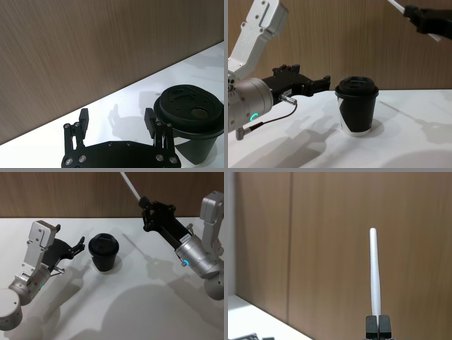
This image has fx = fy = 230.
Query: What's the z-distance of the surface at (252,290) from the camera?
Result: 86.2 cm
Query: Verify: the surface at (238,249) has smaller depth from the camera than the surface at (357,258).
Result: nope
Query: Camera-to-surface at (248,196) range?
Result: 83.7 cm
Query: What's the depth of the surface at (229,337) in this frame?
Result: 61.7 cm
Query: Would you say the surface at (241,286) lies more than 40 cm from where the camera is?
Result: yep
Query: How far away does the surface at (262,281) sit from the point where this was shot?
Result: 80.8 cm
Query: Give the 3D distance separating the surface at (262,281) and the surface at (248,196).
Result: 30.2 cm
Query: Distance between the surface at (252,290) and the surface at (357,258) please
Result: 53.1 cm
